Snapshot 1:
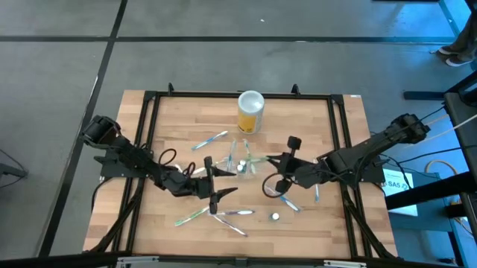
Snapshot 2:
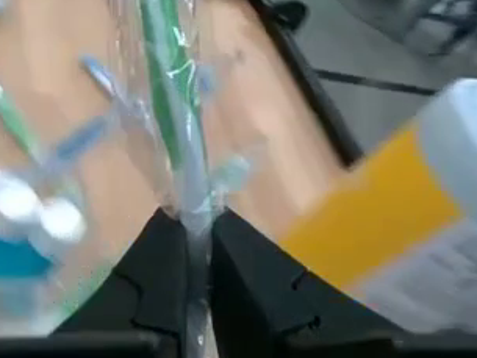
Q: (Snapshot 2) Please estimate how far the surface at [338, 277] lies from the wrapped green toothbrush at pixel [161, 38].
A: Looks like 27.2 cm.
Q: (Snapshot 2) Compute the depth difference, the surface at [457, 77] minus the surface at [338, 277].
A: It's 330.9 cm farther away.
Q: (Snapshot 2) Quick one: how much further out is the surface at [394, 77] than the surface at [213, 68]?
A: 255.1 cm, approximately.
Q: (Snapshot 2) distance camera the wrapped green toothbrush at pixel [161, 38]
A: I'd estimate 8.2 cm.
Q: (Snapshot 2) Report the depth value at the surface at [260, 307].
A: The depth is 7.0 cm.
